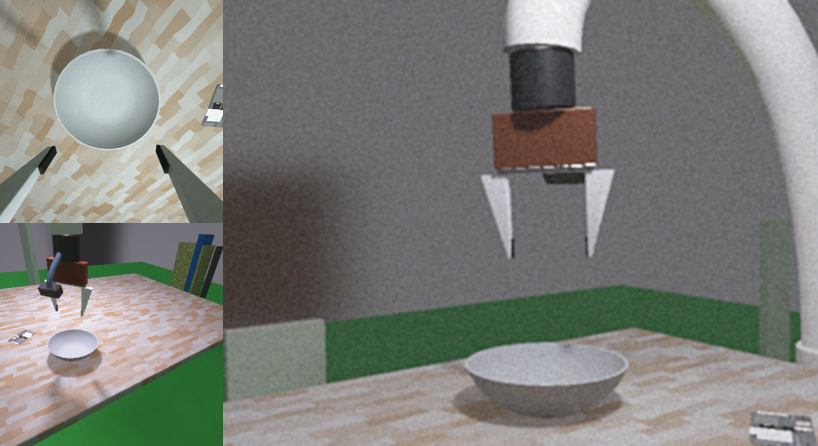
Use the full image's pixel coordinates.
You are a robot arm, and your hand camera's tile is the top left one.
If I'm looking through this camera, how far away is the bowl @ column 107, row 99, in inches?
9.1 inches
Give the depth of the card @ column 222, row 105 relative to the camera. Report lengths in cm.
23.5 centimeters
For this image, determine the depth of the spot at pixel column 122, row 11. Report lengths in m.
0.183 meters
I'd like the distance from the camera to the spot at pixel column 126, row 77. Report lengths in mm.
210 millimeters
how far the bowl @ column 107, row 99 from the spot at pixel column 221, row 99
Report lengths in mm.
216 millimeters
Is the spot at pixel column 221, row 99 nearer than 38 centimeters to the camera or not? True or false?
True
